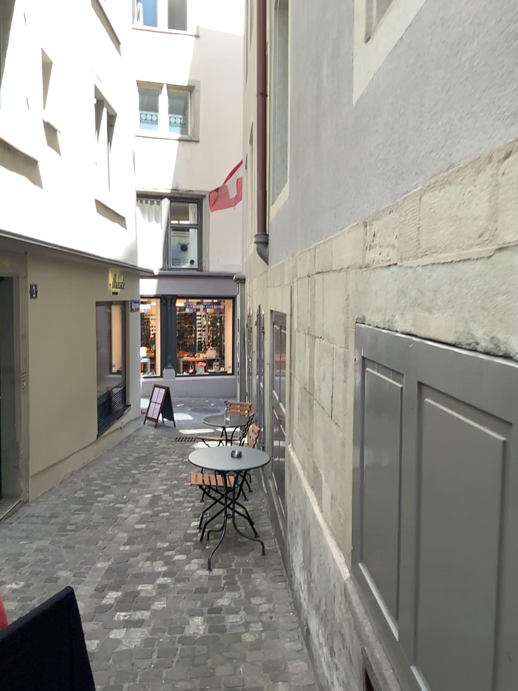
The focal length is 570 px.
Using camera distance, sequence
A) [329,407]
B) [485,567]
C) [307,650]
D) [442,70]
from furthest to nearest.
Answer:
[307,650] → [329,407] → [442,70] → [485,567]

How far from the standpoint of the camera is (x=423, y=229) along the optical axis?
1257 millimetres

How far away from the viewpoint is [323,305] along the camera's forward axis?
247cm

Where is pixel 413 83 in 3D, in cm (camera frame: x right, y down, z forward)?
(36, -61, 136)

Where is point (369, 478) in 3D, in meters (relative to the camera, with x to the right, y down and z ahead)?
(0.33, 0.40, 1.73)

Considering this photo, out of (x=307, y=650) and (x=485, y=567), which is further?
(x=307, y=650)

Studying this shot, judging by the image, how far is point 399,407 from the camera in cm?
143

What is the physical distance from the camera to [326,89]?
95.5 inches

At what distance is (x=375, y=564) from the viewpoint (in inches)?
64.9

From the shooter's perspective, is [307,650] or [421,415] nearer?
[421,415]

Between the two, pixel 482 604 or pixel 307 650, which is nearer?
pixel 482 604

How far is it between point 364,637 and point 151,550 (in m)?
2.93

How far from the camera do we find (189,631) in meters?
3.08

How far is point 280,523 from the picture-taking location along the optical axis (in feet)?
14.2

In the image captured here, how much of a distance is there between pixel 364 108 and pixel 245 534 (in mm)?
3563

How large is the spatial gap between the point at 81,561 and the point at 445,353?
375 cm

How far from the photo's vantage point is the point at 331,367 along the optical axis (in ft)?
7.54

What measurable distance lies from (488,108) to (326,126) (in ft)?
5.08

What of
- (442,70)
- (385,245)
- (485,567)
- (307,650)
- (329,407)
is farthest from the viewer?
(307,650)

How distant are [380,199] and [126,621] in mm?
2759

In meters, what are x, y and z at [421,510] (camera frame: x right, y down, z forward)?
(0.36, 0.37, 1.27)

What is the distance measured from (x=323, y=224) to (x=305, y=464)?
49.0 inches

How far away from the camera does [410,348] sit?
1336 millimetres
